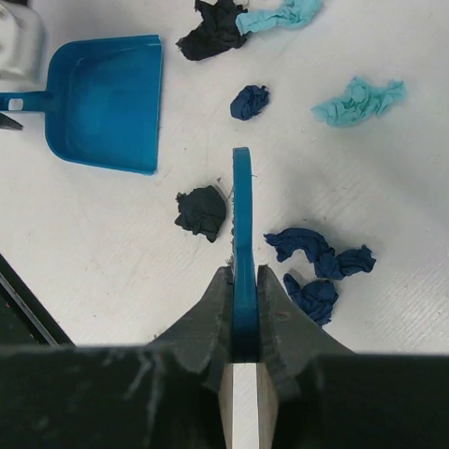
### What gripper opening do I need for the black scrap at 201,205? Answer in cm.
4.7 centimetres

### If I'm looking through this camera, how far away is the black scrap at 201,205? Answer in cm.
34.5 centimetres

